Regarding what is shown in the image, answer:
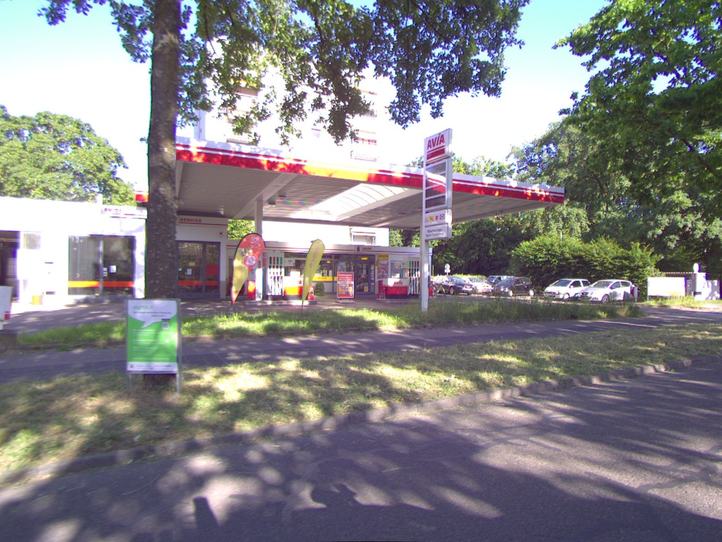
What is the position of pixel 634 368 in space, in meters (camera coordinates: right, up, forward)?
(5.22, -1.79, 8.33)

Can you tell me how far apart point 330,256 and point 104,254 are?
1305cm

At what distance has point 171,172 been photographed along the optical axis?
5.83 meters

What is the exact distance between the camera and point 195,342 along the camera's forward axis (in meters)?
10.1

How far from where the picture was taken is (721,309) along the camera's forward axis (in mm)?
21301

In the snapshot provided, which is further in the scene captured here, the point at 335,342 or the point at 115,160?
the point at 115,160

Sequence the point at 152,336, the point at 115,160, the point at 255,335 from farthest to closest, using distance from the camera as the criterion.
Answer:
the point at 115,160
the point at 255,335
the point at 152,336

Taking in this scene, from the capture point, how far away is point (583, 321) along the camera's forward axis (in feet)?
49.6

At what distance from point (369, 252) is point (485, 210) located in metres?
8.44

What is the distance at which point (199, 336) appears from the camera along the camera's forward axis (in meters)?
10.8

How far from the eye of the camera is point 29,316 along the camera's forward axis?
46.5 feet

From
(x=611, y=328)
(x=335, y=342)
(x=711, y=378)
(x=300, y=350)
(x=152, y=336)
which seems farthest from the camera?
(x=611, y=328)

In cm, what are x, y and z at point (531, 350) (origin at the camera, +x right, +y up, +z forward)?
(356, -159, 917)

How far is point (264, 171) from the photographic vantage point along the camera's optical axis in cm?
1589

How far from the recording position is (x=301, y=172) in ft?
52.5

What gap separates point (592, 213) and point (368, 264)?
1117 inches

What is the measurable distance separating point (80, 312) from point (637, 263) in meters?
29.6

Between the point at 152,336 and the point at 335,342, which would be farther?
the point at 335,342

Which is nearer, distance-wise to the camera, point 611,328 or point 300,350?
point 300,350

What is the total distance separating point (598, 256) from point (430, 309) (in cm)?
1986

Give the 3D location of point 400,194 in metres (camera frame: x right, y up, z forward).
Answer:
(1.83, 3.38, 20.40)

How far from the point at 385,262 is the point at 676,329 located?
64.2 ft

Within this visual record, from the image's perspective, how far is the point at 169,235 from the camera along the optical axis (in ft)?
18.7
